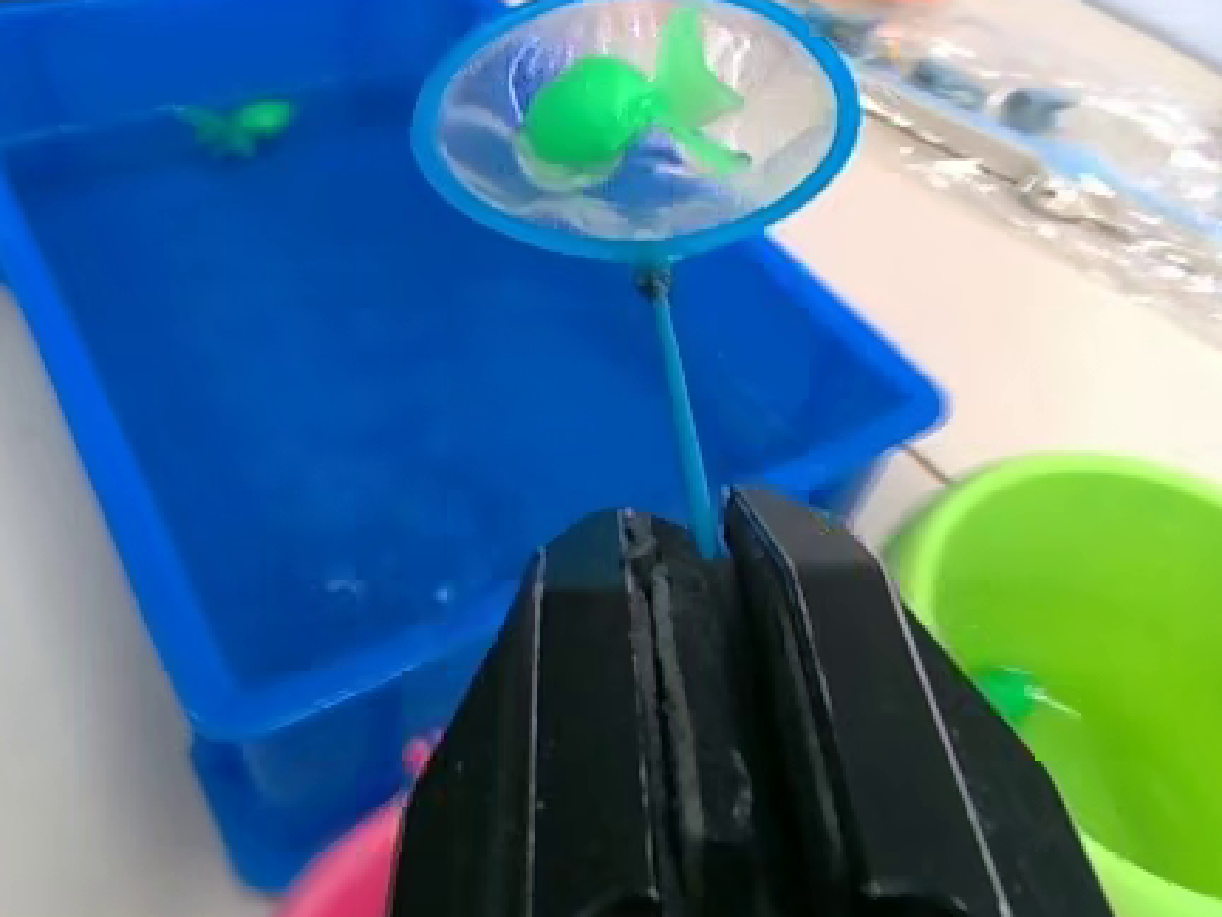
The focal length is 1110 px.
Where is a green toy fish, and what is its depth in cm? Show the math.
Location: (601, 106)
Edges: (551, 166), (724, 82)
Span in pixels = √((724 − 551)² + (166 − 82)²) = 192 px
Real span ≈ 3.5 cm
Distance = focal length × real span ÷ span in pixels = 1110 × 3.5 ÷ 192 = 20.2 cm
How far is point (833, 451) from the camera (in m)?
0.26
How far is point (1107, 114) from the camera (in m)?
0.54
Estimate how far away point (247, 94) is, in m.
0.40
